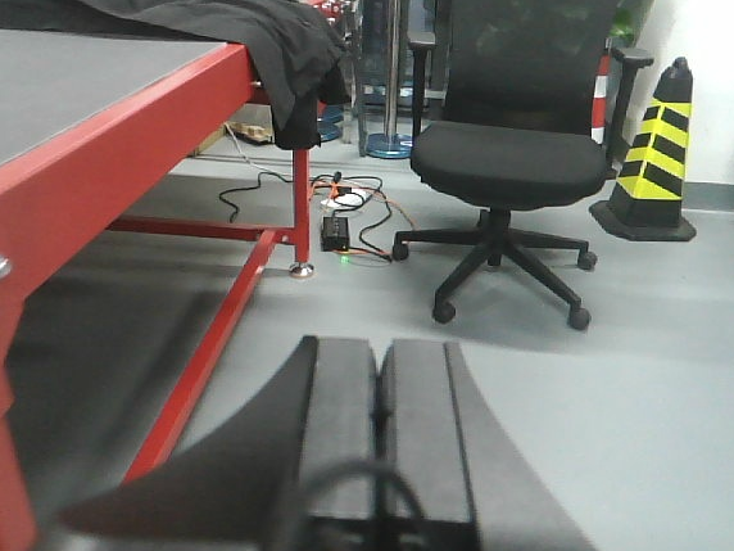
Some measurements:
- When you look at this picture and think about how far things are from the camera, which would you say is nearer, point x=194, y=380 or point x=109, y=204?
- point x=109, y=204
- When you look at this picture and think about how far things are from the camera, which would you say is nearer, point x=551, y=158 or point x=10, y=181?
- point x=10, y=181
- When you look at this picture and think about how far things are from the camera, which would you say is nearer, point x=163, y=238 or point x=596, y=49?
- point x=596, y=49
